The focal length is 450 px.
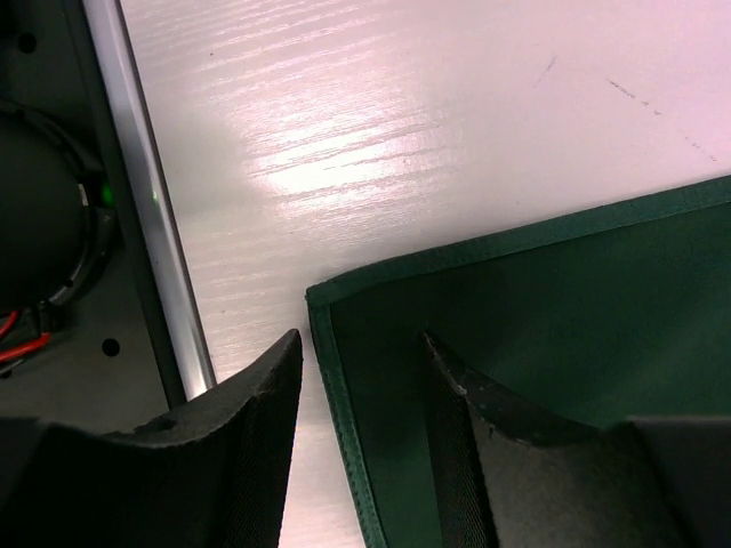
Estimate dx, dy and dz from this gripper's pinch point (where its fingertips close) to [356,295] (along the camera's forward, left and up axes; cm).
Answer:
(0.1, 0.0, 1.4)

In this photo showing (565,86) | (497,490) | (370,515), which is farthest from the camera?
(370,515)

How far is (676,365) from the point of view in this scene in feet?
0.49

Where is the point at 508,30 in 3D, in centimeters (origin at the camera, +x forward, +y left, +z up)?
(13.8, -4.5, 7.6)

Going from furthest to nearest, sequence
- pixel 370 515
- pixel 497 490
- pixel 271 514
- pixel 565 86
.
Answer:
pixel 370 515 → pixel 565 86 → pixel 271 514 → pixel 497 490

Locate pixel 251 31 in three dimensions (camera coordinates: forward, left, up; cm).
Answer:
(14.2, 3.6, 7.8)

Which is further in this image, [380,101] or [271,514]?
[380,101]

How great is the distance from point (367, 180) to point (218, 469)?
103 millimetres

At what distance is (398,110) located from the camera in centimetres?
14.3

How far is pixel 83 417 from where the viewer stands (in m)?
0.15

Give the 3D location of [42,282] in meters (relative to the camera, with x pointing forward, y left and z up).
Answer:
(0.129, 0.094, -0.002)

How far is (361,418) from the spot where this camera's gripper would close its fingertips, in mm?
30

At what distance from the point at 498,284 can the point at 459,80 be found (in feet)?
0.22

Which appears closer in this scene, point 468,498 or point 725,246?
point 468,498

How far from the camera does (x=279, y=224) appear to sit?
14.9 centimetres

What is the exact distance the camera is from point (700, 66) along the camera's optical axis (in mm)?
136

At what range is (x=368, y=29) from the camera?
0.460 ft

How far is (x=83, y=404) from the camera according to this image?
0.495ft

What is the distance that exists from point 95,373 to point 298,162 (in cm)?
9.9

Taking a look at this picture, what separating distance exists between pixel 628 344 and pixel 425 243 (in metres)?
0.08

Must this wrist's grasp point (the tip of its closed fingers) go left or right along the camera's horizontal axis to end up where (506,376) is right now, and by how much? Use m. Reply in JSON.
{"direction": "right", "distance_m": 0.051}

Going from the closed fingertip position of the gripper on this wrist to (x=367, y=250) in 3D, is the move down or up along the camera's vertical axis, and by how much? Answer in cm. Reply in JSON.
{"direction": "up", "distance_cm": 2.9}

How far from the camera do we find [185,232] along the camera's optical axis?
0.15m

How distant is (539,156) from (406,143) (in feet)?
0.14

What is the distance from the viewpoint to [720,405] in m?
0.15

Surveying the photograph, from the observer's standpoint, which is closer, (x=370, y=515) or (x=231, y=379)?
(x=231, y=379)

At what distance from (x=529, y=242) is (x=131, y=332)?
13.3 centimetres
